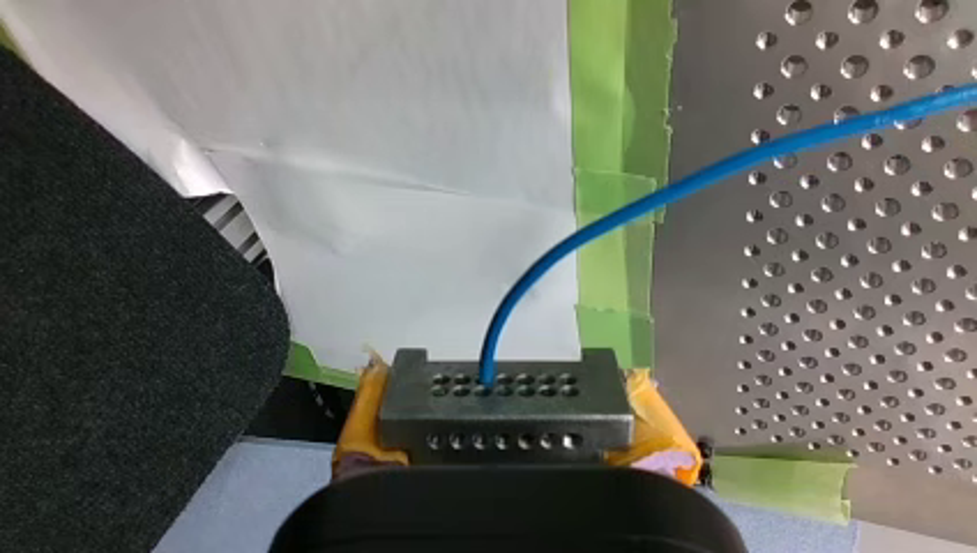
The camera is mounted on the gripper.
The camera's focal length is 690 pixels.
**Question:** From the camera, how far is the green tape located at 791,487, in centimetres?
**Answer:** It's roughly 41.4 cm from the lens.

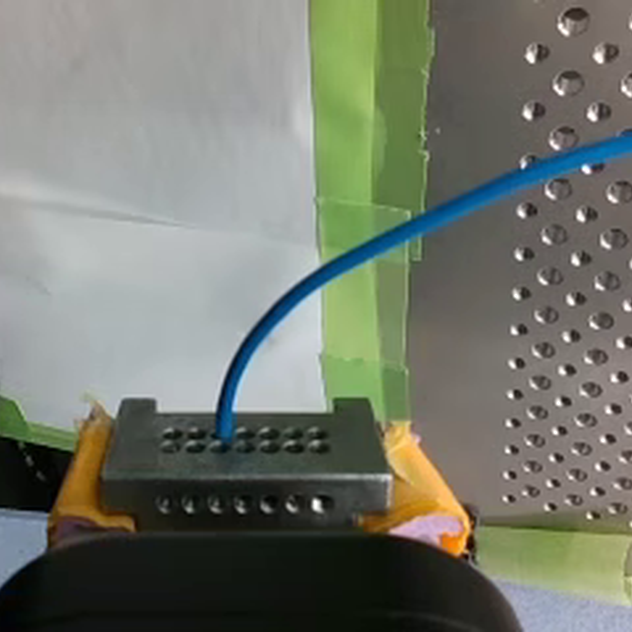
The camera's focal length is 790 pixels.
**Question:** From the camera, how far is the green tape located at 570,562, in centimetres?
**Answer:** It's roughly 41.2 cm from the lens.

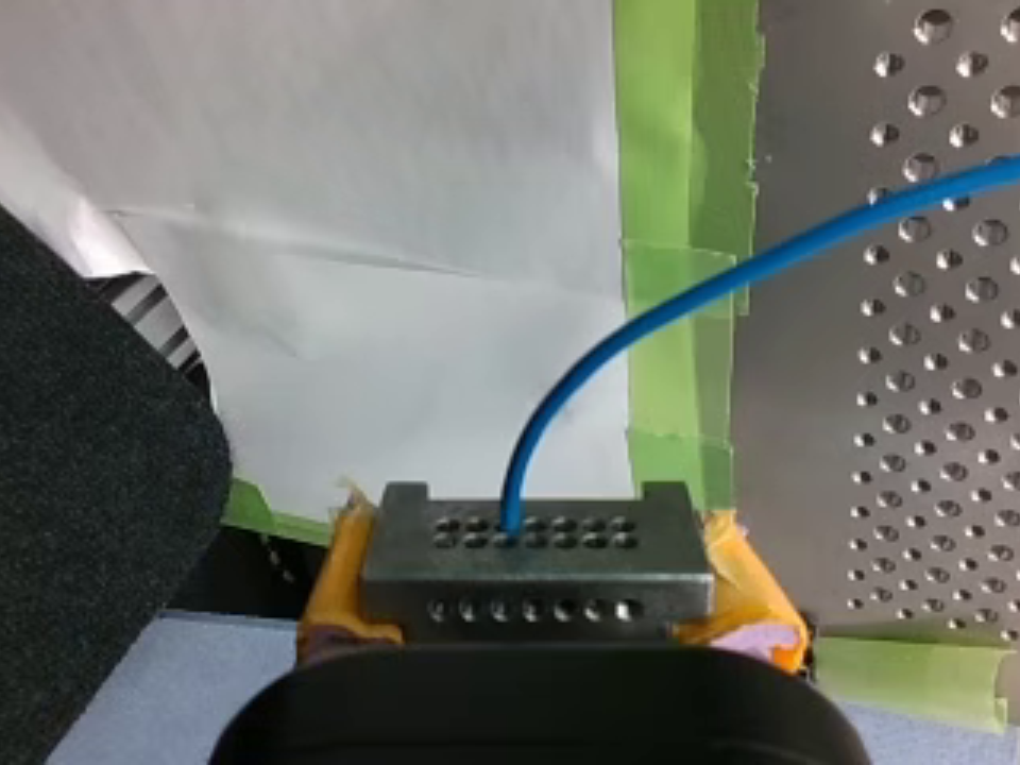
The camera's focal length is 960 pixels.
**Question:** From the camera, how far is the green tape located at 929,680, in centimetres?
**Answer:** It's roughly 41.2 cm from the lens.

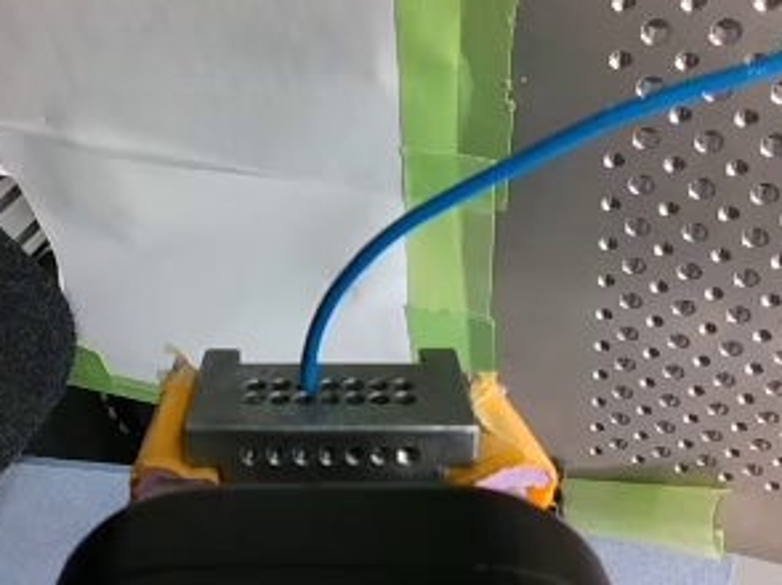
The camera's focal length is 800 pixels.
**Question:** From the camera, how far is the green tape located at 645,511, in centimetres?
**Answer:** It's roughly 41.6 cm from the lens.

